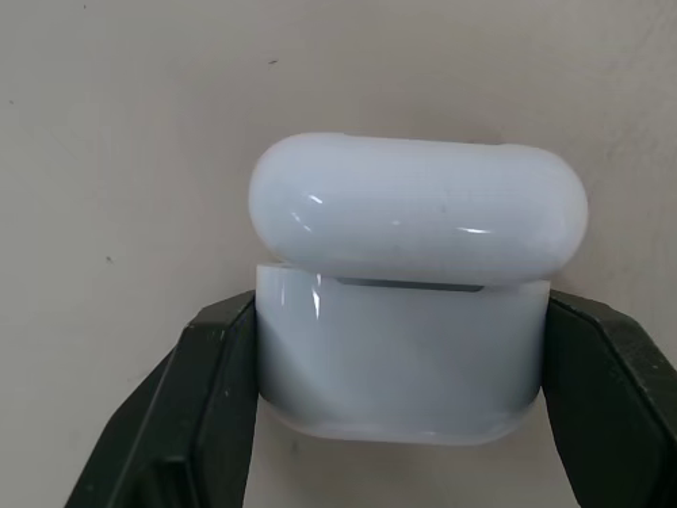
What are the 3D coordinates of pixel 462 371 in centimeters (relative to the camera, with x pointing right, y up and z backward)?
(1.9, -1.8, -8.2)

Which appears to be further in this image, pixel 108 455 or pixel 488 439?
pixel 488 439

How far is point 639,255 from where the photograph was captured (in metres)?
0.10

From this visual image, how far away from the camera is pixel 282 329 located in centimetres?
8.4

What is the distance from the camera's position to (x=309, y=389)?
0.274 feet

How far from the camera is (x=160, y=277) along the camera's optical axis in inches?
4.03

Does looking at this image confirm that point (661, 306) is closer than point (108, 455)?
No

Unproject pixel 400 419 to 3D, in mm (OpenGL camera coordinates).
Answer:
(10, -26, -83)

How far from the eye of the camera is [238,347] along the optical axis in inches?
3.12

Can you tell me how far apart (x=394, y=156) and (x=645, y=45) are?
2.56 inches

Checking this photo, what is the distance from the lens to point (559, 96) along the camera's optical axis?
10.3cm

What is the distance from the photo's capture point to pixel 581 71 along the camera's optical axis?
104 mm

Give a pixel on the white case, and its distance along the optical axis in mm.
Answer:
[406,312], 81 mm

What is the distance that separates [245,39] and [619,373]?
88mm

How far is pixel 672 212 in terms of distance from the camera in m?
0.10

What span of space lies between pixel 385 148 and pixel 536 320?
0.120 ft
